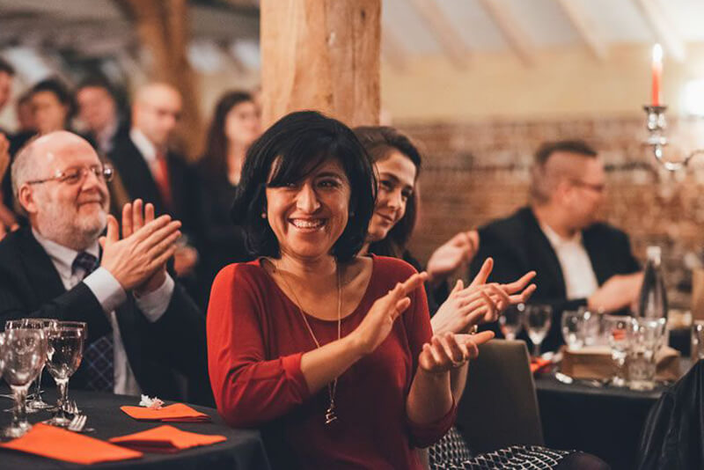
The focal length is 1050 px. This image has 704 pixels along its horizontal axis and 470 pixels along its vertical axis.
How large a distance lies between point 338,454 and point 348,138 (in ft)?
2.27

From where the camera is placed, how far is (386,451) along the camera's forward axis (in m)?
2.26

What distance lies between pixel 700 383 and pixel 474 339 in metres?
0.68

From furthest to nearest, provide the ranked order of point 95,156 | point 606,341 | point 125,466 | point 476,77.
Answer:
point 476,77
point 606,341
point 95,156
point 125,466

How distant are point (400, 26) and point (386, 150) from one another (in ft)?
20.4

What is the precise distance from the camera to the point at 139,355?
307 cm

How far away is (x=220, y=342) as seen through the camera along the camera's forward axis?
2.21 m

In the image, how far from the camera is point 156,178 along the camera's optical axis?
6.11 m

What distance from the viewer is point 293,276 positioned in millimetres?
2367

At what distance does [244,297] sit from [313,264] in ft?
0.70

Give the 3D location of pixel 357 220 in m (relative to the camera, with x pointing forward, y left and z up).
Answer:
(2.44, -0.01, 0.03)

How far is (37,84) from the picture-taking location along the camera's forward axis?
5922mm

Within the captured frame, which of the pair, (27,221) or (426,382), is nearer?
(426,382)

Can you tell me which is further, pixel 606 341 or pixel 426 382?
pixel 606 341

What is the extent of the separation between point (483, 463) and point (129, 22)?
8.54 m

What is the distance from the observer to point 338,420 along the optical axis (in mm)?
2232

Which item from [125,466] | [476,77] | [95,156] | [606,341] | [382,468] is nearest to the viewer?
[125,466]

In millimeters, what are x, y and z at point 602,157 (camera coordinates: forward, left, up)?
(8148, -1948, 606)

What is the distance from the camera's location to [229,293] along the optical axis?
2250 millimetres

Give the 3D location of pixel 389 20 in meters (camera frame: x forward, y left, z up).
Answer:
(8.88, -0.32, 1.82)

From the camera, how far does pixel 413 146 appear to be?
308 cm

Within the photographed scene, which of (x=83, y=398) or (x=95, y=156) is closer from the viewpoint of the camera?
(x=83, y=398)

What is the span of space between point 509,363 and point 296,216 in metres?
1.02
